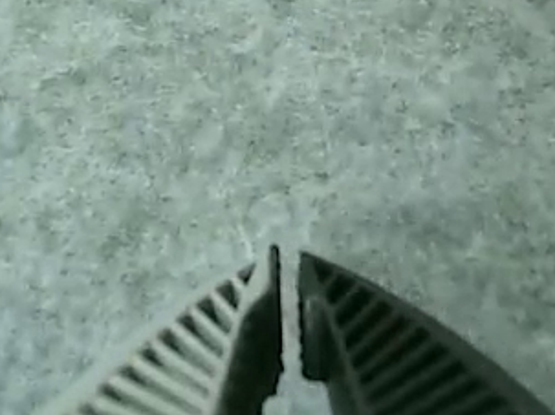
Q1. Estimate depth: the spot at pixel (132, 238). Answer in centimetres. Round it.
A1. 19 centimeters.

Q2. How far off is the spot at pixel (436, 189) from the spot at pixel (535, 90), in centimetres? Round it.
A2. 3 centimeters.

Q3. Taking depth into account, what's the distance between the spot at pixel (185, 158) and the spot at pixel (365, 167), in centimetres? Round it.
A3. 4 centimeters.

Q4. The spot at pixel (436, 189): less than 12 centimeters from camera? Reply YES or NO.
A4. NO.

